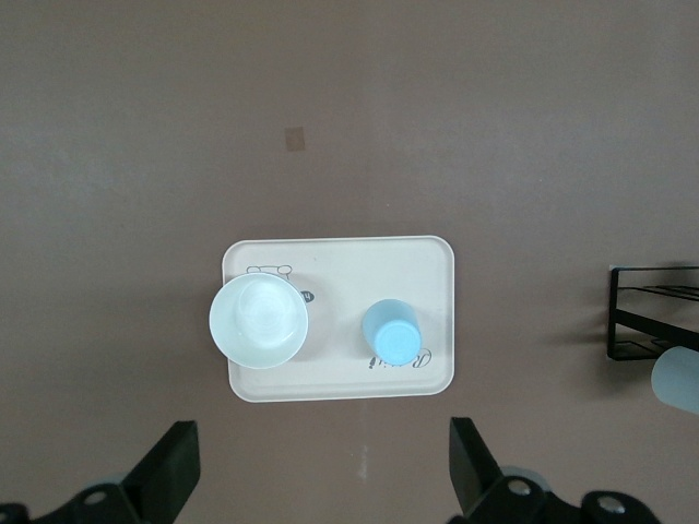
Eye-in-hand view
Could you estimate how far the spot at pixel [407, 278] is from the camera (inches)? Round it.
~23 inches
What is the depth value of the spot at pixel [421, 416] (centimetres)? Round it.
~60 centimetres
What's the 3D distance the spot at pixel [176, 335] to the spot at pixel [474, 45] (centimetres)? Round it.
~55 centimetres
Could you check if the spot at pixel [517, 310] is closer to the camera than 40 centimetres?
no
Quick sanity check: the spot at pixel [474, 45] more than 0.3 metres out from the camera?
yes
